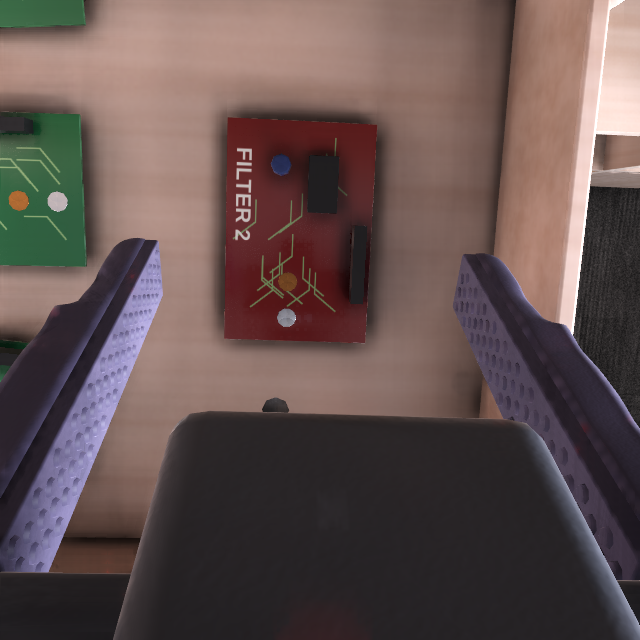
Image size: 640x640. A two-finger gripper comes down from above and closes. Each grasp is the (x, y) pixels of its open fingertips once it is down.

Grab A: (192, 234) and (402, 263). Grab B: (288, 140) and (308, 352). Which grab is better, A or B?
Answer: A

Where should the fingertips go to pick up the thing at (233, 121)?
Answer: [[201, 230], [396, 237]]

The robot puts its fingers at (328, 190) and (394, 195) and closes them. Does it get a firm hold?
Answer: No

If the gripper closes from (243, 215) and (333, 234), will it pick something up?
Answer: No

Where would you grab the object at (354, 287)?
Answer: [[324, 262], [388, 263]]

